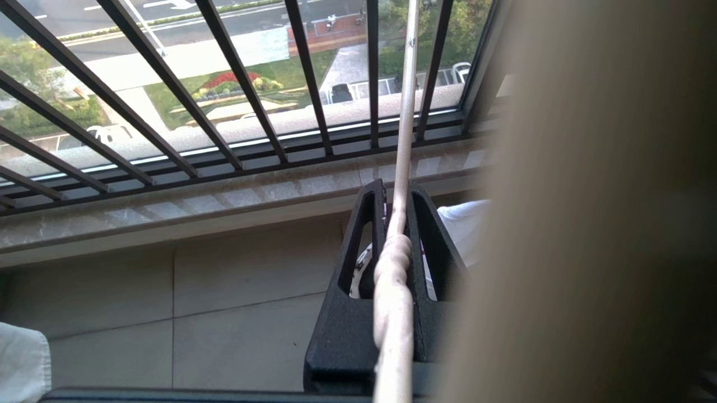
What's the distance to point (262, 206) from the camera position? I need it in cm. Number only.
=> 106.7
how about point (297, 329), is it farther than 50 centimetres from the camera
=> yes
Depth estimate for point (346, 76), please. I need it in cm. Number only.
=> 81.2
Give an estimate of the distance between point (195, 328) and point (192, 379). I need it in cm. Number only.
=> 14.8
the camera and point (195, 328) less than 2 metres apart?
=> yes
